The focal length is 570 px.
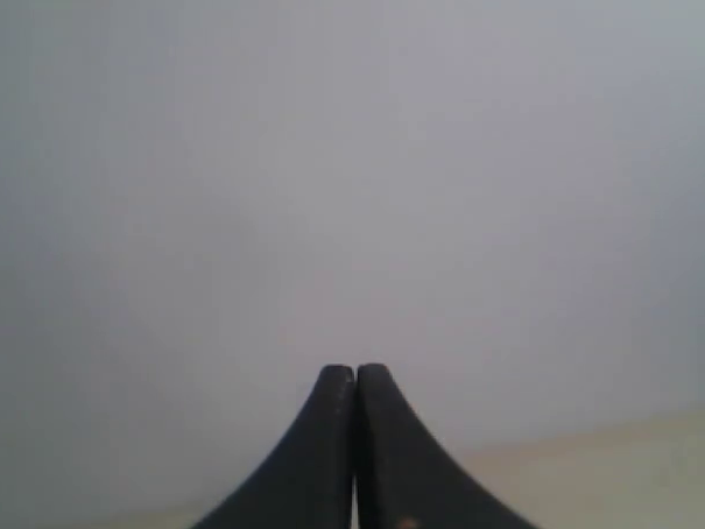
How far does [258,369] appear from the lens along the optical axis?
64.9cm

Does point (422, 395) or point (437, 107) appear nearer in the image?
point (437, 107)

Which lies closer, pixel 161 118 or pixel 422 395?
pixel 161 118

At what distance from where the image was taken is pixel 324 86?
20.78 inches

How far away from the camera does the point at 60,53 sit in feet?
1.67

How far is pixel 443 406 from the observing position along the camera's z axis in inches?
26.50

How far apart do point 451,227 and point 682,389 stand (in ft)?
1.14

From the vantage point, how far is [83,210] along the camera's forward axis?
0.57m

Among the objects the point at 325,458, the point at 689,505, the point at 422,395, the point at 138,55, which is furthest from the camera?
the point at 422,395

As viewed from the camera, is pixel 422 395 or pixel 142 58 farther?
pixel 422 395

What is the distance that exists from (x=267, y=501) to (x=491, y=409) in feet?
2.12

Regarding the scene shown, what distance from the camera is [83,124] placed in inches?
21.03

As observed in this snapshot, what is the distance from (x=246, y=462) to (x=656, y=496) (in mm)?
443

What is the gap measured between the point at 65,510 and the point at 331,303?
0.43 metres

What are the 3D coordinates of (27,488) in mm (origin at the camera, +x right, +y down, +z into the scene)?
(-389, 268, 700)

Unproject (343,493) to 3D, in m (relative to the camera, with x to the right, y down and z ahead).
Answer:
(-0.001, 0.030, 0.076)

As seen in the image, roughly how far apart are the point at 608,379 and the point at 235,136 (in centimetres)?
49.3

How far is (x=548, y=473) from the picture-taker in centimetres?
64.2

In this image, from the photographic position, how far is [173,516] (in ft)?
2.35

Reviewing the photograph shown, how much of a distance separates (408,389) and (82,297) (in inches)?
14.49

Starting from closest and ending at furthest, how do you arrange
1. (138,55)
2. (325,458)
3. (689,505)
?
(325,458)
(138,55)
(689,505)

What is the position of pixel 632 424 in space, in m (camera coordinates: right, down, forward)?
(0.328, 0.188, 0.687)

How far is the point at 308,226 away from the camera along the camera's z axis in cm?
58.3
